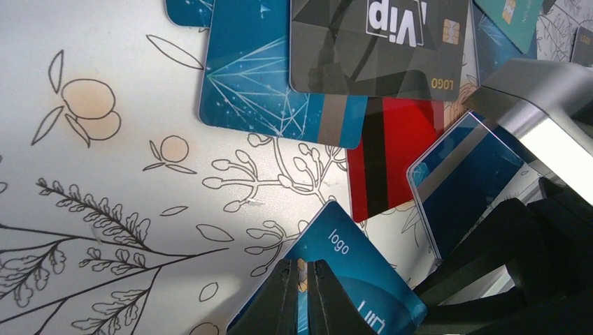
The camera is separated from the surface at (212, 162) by 8.1 centimeters.
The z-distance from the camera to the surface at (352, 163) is 10.6 centimeters.
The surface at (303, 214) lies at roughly 9.9 centimeters from the camera.
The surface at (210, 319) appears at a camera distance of 8.8 centimeters.
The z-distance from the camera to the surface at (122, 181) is 7.0 centimeters.
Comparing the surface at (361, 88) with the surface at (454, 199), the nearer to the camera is the surface at (361, 88).
